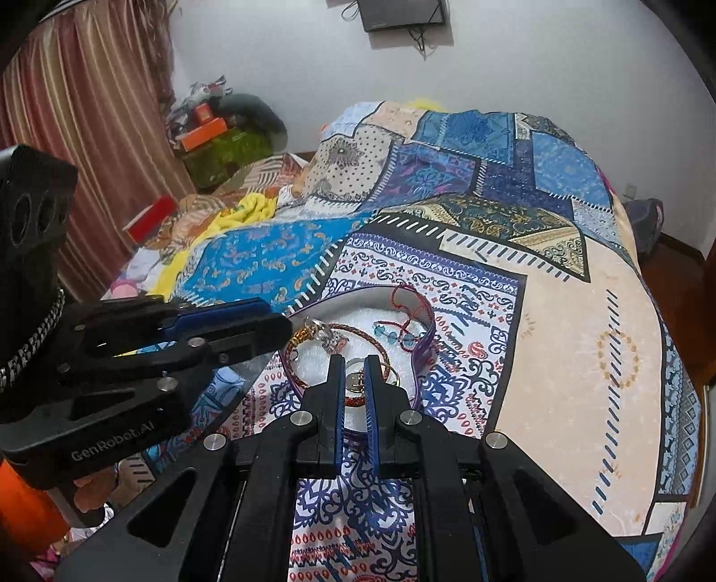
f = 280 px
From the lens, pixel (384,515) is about 4.2 inches away.
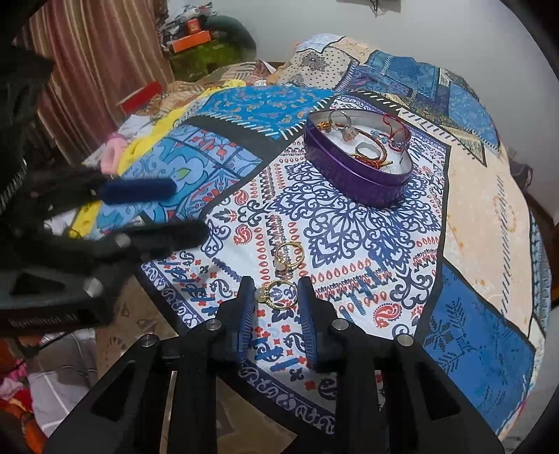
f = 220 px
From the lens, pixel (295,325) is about 4.1 inches away.
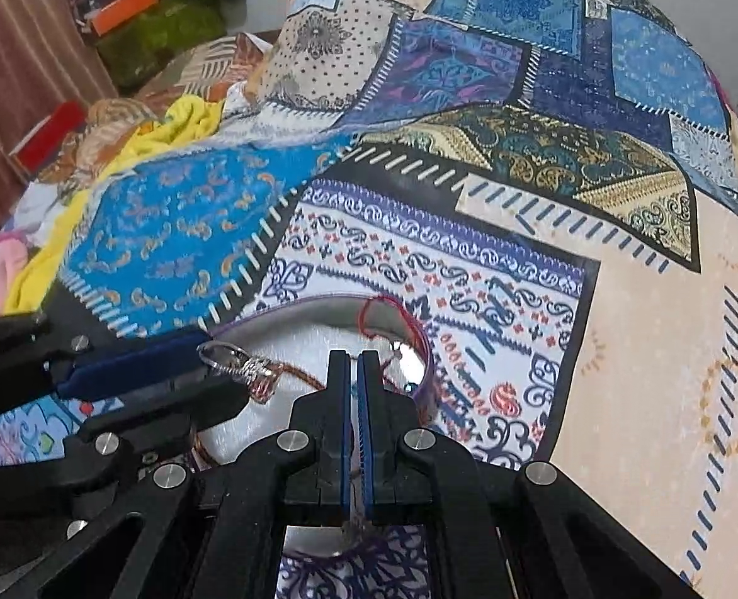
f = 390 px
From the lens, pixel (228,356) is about 4.9 inches away.
